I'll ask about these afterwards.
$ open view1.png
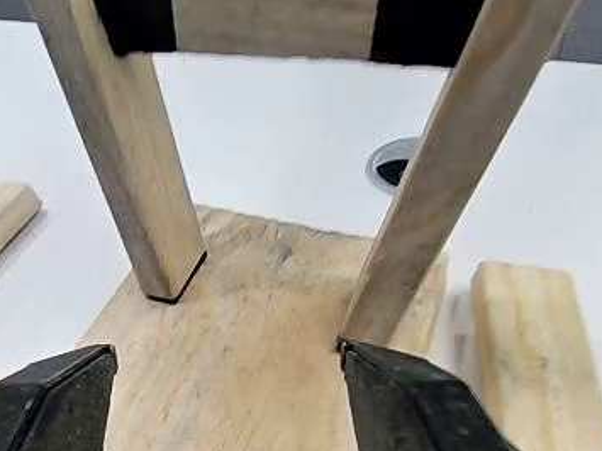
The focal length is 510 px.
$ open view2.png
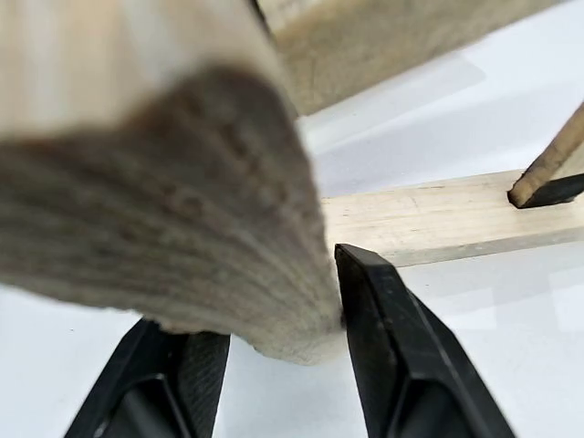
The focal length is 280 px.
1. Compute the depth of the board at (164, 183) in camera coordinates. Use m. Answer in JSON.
{"estimate_m": 0.038}
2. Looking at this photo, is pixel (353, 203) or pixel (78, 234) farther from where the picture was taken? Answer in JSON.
{"estimate": "pixel (353, 203)"}
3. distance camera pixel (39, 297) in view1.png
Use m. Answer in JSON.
{"estimate_m": 0.261}
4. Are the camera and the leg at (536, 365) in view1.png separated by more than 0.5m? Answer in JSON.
{"estimate": false}
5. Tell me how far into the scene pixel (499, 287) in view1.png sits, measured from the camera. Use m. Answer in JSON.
{"estimate_m": 0.235}
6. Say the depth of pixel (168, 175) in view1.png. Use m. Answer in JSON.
{"estimate_m": 0.214}
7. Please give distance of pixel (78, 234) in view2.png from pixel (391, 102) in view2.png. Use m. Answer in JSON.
{"estimate_m": 0.224}
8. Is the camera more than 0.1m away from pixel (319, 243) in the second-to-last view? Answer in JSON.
{"estimate": true}
